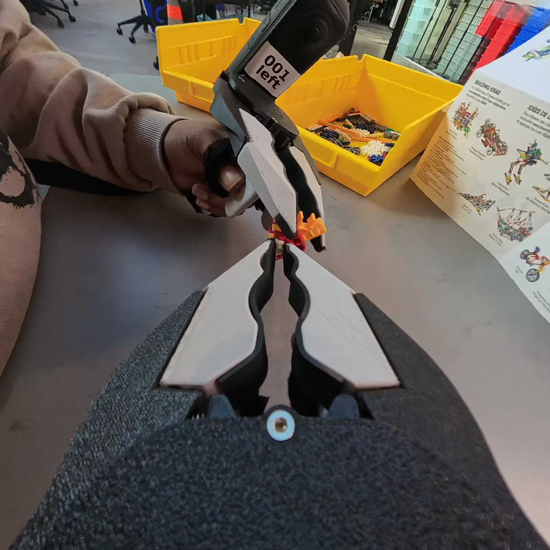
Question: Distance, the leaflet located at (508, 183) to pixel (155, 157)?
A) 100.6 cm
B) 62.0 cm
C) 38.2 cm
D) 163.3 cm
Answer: C

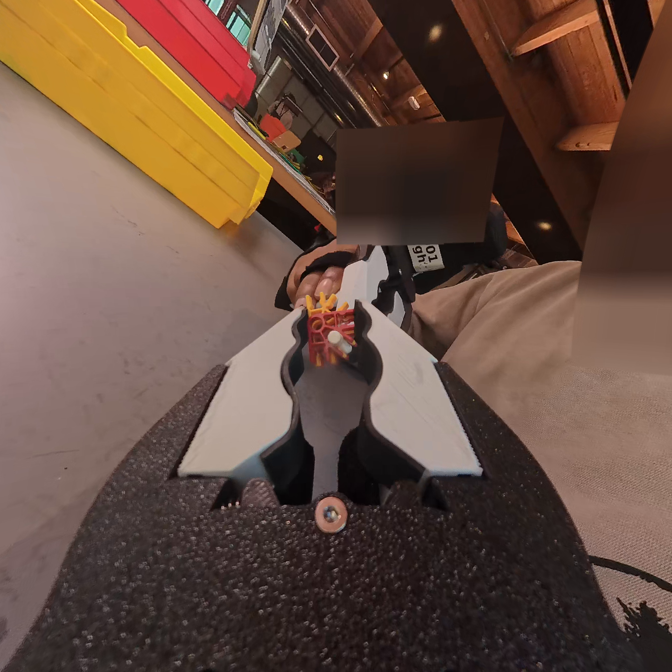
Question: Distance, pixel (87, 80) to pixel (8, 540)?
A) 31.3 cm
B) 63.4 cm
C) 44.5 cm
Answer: C

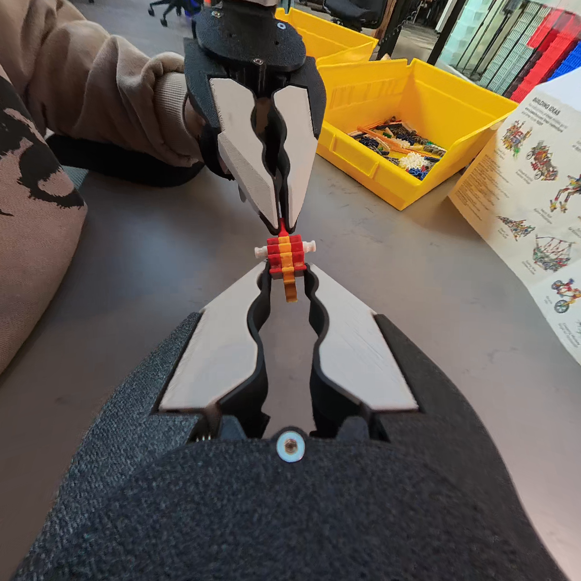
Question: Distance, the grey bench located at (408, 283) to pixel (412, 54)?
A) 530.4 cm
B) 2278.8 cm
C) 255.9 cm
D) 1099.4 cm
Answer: A

